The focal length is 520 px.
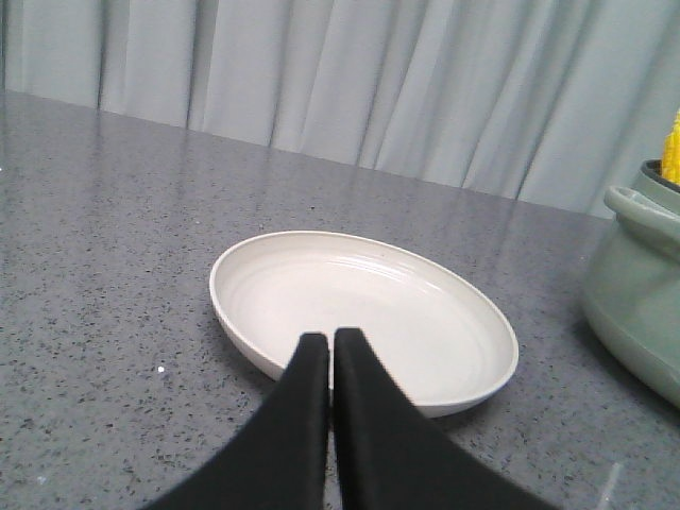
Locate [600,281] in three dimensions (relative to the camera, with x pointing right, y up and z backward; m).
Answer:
(0.197, -0.035, -0.380)

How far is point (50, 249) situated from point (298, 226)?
213 mm

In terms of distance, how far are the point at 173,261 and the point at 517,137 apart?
21.51 inches

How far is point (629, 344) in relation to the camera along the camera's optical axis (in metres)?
0.35

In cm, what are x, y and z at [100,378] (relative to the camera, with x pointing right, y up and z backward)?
(-11.5, -7.4, -26.8)

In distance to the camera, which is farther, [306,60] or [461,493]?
[306,60]

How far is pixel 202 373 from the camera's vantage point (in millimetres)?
286

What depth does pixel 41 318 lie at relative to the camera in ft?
0.99

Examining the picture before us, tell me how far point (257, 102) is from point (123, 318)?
481 millimetres

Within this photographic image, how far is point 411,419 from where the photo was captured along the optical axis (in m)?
0.08

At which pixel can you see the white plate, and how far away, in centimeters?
(361, 308), 36.7 centimeters

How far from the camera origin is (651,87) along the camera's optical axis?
0.72 m

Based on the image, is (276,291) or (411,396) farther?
(276,291)

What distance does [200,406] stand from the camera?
264 mm

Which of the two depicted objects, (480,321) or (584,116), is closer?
(480,321)

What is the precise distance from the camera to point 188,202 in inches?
19.93

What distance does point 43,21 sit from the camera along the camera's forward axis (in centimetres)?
69.9

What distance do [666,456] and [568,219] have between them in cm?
47.6
